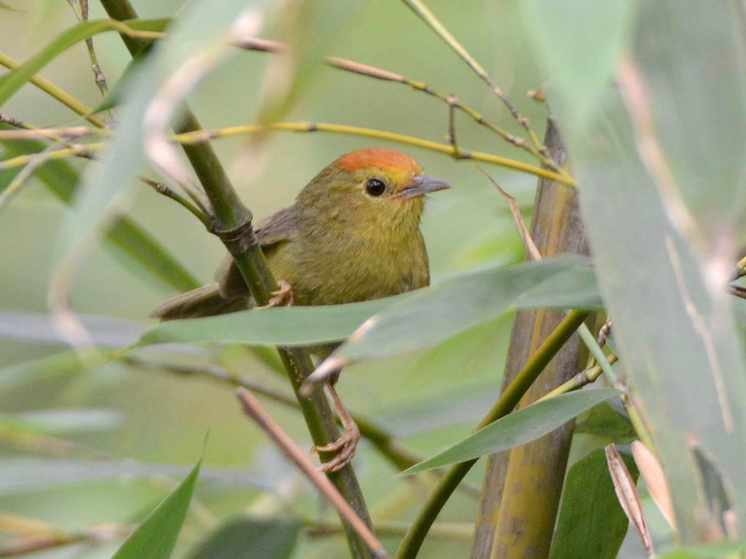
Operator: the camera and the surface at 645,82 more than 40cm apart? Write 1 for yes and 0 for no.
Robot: 0
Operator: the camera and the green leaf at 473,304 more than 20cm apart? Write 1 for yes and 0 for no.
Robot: 1
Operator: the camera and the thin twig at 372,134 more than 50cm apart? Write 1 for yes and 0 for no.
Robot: 0
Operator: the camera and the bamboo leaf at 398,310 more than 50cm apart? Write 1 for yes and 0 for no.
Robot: 0
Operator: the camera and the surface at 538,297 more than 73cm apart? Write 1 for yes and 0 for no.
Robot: 0
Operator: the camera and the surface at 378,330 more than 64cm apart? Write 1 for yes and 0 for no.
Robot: 0
